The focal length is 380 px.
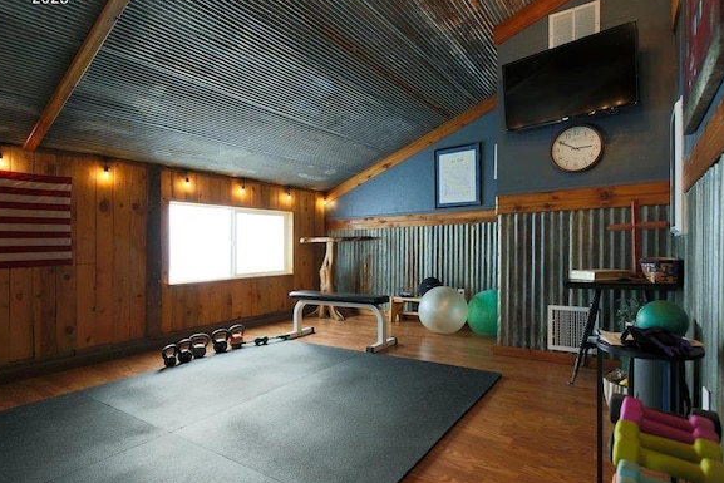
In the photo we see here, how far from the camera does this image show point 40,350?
3.80 m

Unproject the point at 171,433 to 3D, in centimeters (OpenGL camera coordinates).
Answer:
(-124, -124, -247)

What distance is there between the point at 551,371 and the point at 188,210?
15.9 ft

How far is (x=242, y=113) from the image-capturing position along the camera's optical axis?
4368 mm

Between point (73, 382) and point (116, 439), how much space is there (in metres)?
1.64

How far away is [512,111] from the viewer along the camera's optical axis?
409 cm

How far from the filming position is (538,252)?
413 centimetres

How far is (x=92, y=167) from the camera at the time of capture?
422 centimetres

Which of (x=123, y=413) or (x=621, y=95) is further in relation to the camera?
(x=621, y=95)

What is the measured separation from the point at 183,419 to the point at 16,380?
226 centimetres

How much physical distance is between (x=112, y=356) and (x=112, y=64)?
3.12 meters

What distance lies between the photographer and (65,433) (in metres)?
2.46

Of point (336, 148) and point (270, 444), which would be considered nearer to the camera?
point (270, 444)

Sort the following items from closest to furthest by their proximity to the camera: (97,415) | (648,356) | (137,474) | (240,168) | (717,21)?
1. (717,21)
2. (648,356)
3. (137,474)
4. (97,415)
5. (240,168)

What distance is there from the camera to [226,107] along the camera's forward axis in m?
4.17

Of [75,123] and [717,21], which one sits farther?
[75,123]

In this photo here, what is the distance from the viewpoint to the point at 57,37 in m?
2.75

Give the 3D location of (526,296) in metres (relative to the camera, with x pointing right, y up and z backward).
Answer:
(1.75, -0.59, -4.21)

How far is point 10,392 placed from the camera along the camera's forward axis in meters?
3.30

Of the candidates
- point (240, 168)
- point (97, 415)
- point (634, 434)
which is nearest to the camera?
point (634, 434)

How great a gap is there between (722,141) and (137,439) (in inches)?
130

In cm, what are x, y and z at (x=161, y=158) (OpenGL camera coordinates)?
(-255, 105, -476)

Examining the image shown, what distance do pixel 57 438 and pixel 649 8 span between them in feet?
19.1
